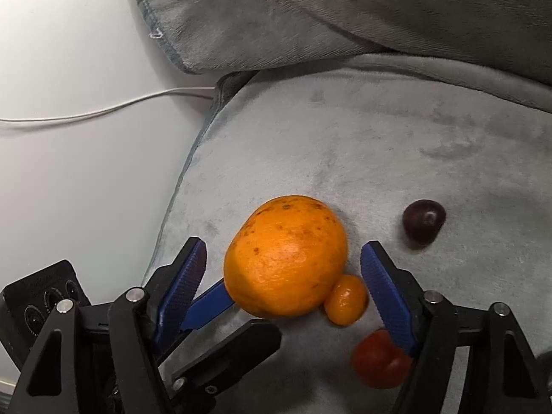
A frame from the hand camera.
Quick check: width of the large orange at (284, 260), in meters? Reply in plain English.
Looks like 0.05 m.
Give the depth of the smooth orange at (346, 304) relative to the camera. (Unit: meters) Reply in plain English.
Close to 0.12 m.
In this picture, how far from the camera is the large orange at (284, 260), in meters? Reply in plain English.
Maybe 0.11 m.
